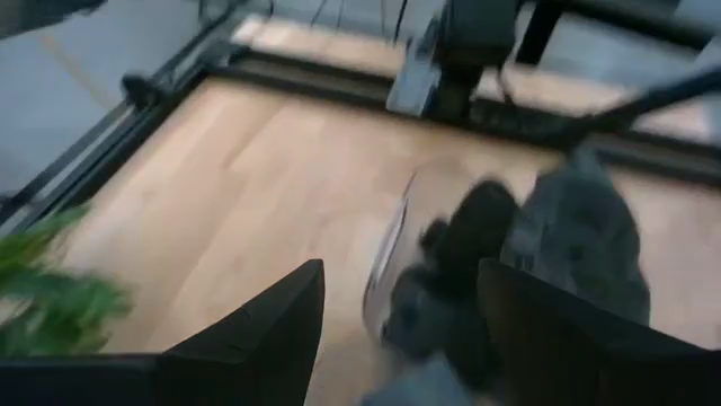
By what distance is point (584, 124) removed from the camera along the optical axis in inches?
17.41

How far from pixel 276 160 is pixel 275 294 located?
39.5 cm

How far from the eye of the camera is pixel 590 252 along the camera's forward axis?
0.23 m

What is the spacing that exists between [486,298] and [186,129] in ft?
1.60

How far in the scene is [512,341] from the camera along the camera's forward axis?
0.09 m

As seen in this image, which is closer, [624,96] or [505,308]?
[505,308]

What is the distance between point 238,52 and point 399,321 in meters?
0.51

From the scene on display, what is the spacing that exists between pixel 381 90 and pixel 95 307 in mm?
417

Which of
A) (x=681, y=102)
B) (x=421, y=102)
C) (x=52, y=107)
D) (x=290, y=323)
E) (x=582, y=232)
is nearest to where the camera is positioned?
(x=290, y=323)

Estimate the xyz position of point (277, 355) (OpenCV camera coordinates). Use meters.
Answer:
(-0.016, 0.028, 0.067)

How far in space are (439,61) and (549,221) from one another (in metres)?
0.29

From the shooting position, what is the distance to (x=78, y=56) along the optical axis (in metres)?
2.04

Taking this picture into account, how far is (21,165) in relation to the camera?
155.5cm

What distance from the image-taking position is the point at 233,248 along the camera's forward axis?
381 mm

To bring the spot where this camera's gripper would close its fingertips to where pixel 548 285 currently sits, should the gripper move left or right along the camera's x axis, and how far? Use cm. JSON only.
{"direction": "right", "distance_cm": 3.3}

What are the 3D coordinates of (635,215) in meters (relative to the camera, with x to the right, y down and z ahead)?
(0.314, 0.011, 0.417)

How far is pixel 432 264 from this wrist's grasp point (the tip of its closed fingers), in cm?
17.9

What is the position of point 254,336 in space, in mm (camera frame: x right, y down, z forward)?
(-19, 22, 62)

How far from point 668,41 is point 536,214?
1.999ft

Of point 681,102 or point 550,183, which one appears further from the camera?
point 681,102

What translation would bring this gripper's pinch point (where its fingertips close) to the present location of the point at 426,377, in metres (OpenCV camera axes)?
(0.026, 0.079, 0.100)

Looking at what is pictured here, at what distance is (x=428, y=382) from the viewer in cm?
20.8

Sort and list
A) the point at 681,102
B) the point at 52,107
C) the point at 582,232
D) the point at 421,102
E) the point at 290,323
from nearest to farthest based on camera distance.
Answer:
the point at 290,323 → the point at 582,232 → the point at 681,102 → the point at 421,102 → the point at 52,107

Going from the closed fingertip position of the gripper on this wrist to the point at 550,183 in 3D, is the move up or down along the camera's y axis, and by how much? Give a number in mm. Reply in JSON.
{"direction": "up", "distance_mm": 34}

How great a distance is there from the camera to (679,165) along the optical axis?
1.476 feet

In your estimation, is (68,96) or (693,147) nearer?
(693,147)

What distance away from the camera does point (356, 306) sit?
347 millimetres
